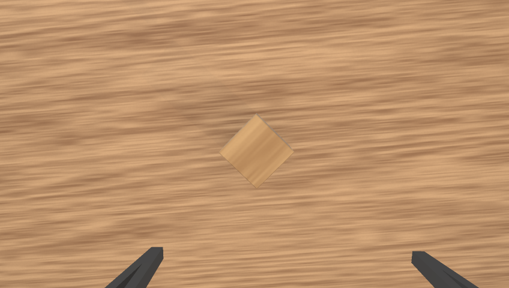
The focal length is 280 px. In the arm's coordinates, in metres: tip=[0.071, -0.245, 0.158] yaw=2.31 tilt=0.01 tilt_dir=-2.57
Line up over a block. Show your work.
Block: pixel (256, 151)
Spot straight below the gripper: (275, 196)
Gap right in the picture ~ -0.011 m
Gap up in the picture ~ 0.029 m
Picture right, in the arm's axes = (cos(yaw), sin(yaw)) = (cos(2.31), sin(2.31)) = (-0.674, 0.739)
Picture up, in the arm's axes = (-sin(yaw), cos(yaw)) = (-0.739, -0.674)
Move = gap right * picture right + gap up * picture up = -0.011 * (-0.674, 0.739) + 0.029 * (-0.739, -0.674) = (-0.014, -0.028) m
Target = tip + move = (0.071, -0.245) + (-0.014, -0.028) = (0.057, -0.273) m
Length of the move = sqrt((-0.014)**2 + (-0.028)**2) = 0.031 m
Already lined up (within 0.02 m)? 0.031 >= 0.02, so no
